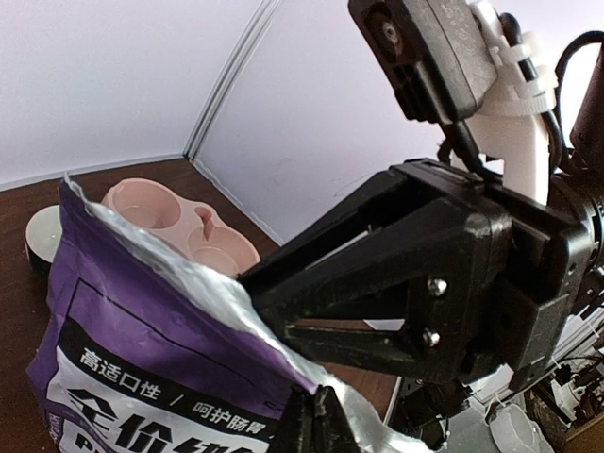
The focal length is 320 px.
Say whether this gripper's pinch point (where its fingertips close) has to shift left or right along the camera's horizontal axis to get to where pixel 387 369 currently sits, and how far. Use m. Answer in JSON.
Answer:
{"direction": "right", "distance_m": 0.025}

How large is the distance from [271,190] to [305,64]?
0.979 ft

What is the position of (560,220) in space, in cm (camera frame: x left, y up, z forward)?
(-7.0, 0.5, 7.0)

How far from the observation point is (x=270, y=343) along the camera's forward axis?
8.8cm

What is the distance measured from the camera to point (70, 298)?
8.4 cm

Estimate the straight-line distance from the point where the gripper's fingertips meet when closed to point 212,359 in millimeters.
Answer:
35

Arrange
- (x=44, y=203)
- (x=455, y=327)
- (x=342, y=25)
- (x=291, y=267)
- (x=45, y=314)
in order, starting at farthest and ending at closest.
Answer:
1. (x=342, y=25)
2. (x=44, y=203)
3. (x=45, y=314)
4. (x=291, y=267)
5. (x=455, y=327)

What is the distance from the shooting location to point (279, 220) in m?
0.746

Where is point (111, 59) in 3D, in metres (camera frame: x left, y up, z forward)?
(0.342, 0.305, 0.416)

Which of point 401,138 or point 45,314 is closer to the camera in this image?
point 45,314

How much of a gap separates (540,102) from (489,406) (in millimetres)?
818

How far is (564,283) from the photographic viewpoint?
6.6 centimetres

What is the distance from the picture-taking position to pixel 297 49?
24.27 inches

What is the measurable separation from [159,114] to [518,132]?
27.78 inches

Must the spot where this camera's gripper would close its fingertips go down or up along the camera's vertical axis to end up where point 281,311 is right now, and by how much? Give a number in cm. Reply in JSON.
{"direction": "up", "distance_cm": 3.1}

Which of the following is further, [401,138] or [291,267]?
[401,138]

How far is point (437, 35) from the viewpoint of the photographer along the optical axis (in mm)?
64

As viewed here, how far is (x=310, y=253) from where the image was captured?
11.8 cm

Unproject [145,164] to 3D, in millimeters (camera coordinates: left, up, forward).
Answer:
(369, 162, 637)

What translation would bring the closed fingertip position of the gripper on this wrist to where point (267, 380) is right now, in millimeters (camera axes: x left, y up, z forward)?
(16, 4, 7)

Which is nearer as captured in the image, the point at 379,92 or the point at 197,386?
the point at 197,386

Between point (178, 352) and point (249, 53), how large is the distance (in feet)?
2.431

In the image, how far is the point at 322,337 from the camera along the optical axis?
0.099m

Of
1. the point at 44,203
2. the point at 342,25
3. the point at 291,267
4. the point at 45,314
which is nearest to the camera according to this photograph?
the point at 291,267

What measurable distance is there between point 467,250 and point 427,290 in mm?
17

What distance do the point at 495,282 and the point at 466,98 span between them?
5.2 centimetres

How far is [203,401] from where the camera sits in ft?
0.328
